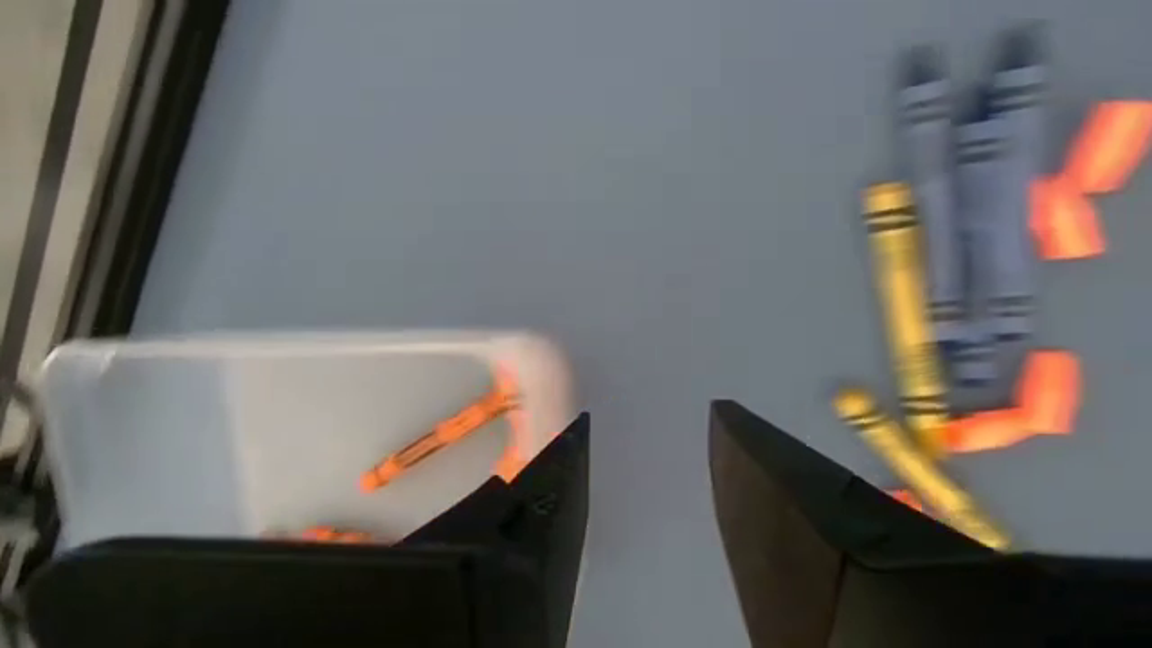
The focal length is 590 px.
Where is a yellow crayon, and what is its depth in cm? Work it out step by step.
Location: (890, 215)
Edges: (885, 184), (932, 456)
Apparent size = sqrt((932 - 885)^2 + (456 - 184)^2) = 276 px
Physical size: about 8.9 cm
Distance = focal length * physical size / apparent size = 590 * 8.9 / 276 = 19.0 cm
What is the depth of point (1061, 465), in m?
0.184
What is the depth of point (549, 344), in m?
0.223
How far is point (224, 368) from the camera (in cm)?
26.7
